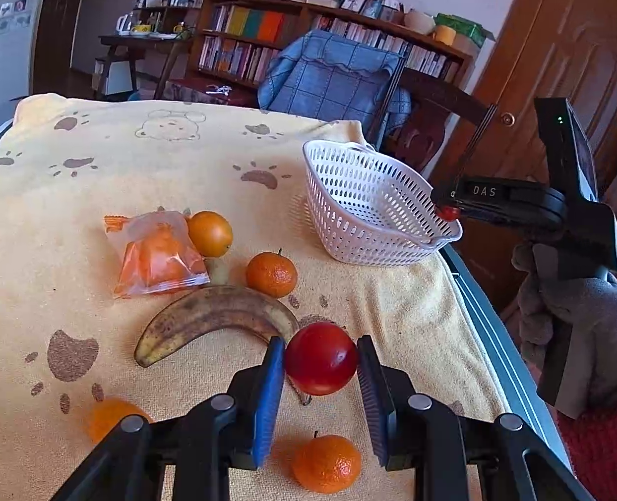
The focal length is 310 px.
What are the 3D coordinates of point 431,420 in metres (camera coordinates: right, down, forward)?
(0.030, 0.042, 0.062)

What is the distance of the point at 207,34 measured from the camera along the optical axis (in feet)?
5.093

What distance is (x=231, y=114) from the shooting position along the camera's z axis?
48.3 cm

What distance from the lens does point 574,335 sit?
13.3 cm

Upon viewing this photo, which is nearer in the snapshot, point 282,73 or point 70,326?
point 70,326

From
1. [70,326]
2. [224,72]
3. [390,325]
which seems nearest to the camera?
[70,326]

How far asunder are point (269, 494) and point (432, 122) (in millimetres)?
1186

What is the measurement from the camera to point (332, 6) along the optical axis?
109.3 cm

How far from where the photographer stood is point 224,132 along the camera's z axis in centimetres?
44.0

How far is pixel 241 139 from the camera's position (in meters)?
0.441

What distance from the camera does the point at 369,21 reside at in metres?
1.061

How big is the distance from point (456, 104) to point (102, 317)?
1171 millimetres

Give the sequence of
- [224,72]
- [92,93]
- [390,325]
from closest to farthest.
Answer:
1. [390,325]
2. [224,72]
3. [92,93]

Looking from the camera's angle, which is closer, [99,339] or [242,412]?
[242,412]

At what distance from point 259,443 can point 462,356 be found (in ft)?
0.858

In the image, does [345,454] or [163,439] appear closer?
[163,439]

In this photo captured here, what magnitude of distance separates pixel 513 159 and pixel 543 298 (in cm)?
137.5

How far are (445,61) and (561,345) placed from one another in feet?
4.283

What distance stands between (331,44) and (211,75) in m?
0.974

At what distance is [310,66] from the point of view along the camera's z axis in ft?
3.729

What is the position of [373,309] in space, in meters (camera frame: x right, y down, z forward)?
(0.059, 0.054, 0.273)

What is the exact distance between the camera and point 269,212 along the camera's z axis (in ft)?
1.074

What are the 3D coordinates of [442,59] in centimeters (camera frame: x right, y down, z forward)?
(55.5, -82.6, 102.4)
